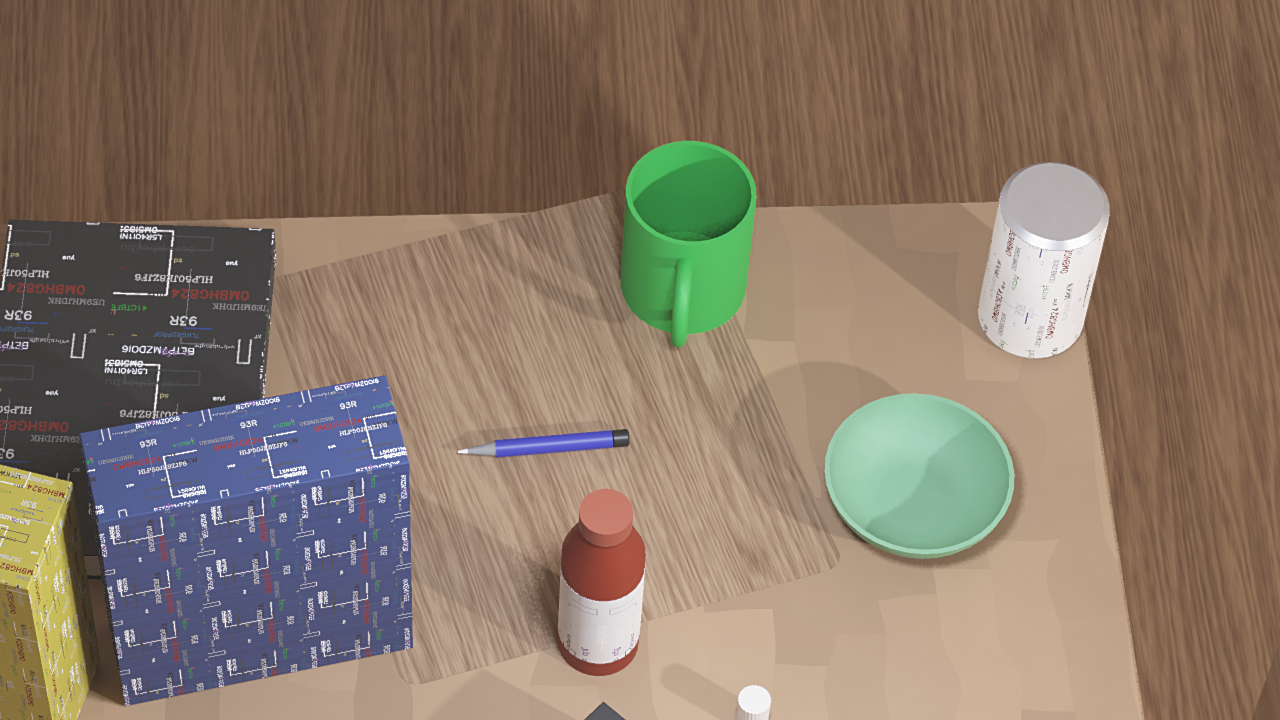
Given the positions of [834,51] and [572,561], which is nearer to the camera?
[572,561]

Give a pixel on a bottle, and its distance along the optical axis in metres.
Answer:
(601, 586), 2.096 metres

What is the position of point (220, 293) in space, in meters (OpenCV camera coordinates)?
(-0.257, -0.041, 2.288)

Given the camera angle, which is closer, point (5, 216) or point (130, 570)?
point (130, 570)

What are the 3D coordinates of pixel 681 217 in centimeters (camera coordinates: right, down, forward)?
(2.6, -8.9, 234.5)

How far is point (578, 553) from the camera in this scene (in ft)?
6.861

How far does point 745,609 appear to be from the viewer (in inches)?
86.96

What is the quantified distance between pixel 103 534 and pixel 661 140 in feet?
5.401

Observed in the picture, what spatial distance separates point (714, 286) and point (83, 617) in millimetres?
442

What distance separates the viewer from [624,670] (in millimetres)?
2182

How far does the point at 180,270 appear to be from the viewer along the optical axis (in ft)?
7.536

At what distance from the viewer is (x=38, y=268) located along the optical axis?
2294 millimetres

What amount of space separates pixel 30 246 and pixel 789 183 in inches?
53.88

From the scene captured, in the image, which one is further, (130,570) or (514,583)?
(514,583)

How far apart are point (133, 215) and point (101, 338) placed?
1.262 metres

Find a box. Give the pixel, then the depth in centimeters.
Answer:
[253, 538], 204.1 centimeters

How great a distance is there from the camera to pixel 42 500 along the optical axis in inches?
78.93

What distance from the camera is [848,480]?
2.250 m

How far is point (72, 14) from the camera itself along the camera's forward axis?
143.57 inches
